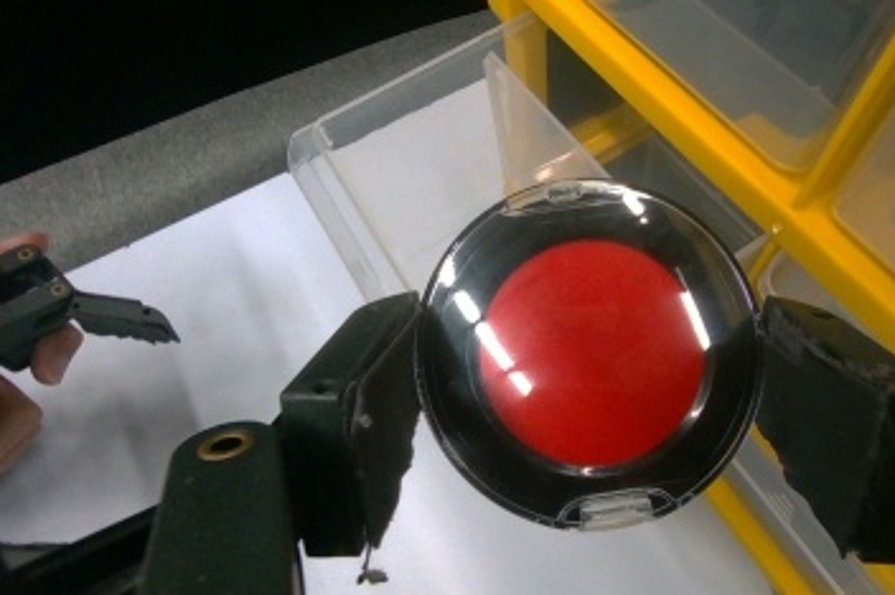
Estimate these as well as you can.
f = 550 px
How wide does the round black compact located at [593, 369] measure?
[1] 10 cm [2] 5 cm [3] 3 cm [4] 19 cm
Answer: 2
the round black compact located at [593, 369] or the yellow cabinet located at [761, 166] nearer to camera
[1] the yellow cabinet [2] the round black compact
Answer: 2
